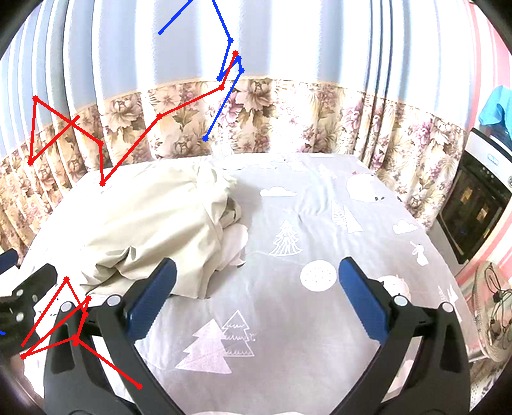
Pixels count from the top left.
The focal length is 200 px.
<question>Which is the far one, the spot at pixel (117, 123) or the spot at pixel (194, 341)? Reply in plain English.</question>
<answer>The spot at pixel (117, 123), by depth.</answer>
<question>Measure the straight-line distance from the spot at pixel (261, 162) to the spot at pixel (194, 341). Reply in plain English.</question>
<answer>Just about 483 mm.</answer>
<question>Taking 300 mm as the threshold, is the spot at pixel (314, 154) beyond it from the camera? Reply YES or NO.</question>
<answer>YES</answer>
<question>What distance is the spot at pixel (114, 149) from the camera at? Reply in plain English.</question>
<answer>Looks like 548 mm.</answer>
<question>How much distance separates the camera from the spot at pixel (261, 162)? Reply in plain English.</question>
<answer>Looks like 566 mm.</answer>
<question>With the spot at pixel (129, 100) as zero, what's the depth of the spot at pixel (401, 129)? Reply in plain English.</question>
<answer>Close to 117 mm.</answer>
